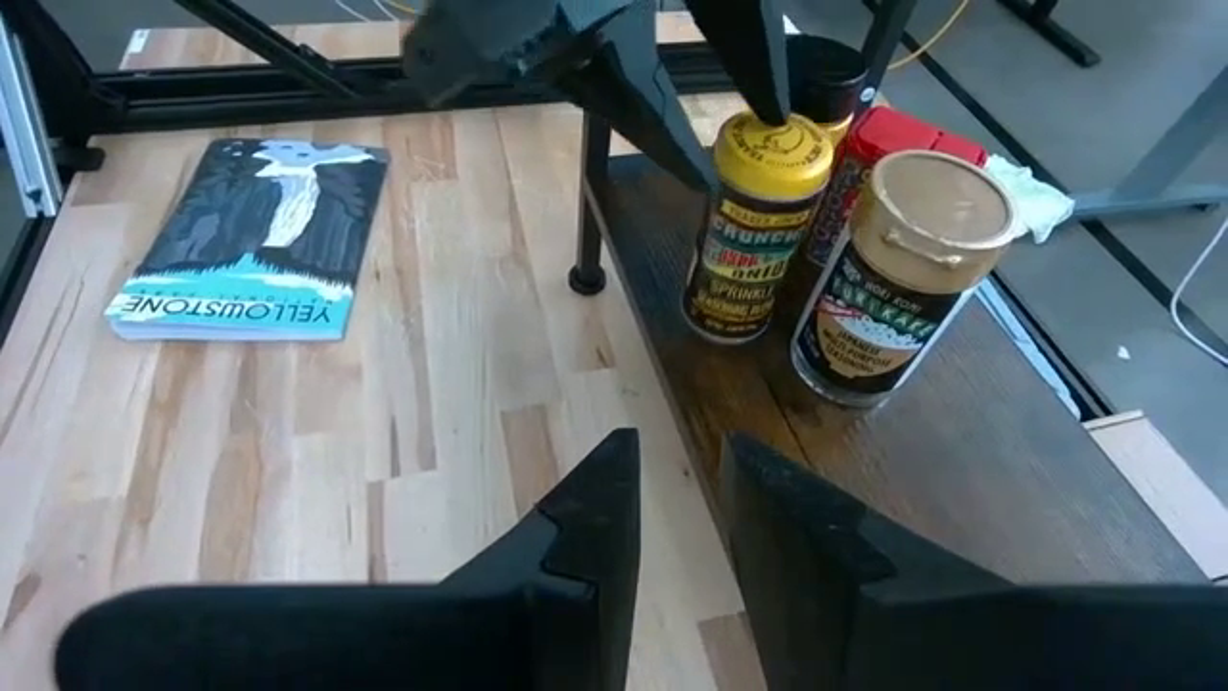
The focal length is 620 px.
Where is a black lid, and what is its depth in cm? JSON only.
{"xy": [826, 64], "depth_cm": 29.6}
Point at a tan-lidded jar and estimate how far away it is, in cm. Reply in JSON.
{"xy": [927, 237], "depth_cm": 23.0}
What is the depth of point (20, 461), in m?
0.37
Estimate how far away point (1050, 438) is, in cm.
31.1
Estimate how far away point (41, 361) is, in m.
0.41
